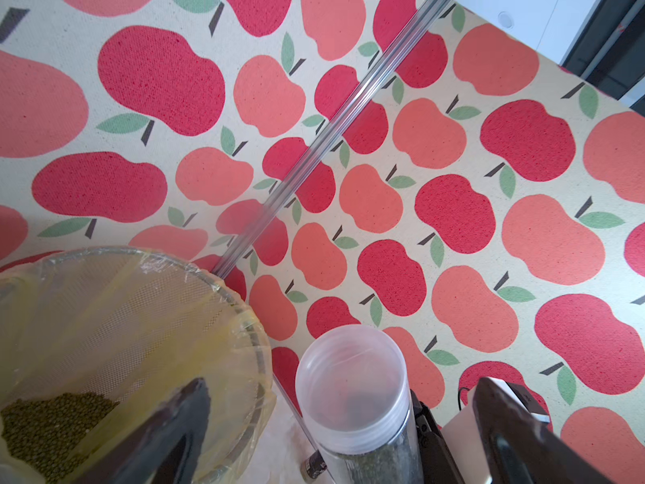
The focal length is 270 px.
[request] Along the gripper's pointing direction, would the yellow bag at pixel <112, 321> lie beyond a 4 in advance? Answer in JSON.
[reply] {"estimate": true}
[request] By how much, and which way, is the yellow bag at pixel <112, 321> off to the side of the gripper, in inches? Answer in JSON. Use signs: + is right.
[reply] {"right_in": -10.8}
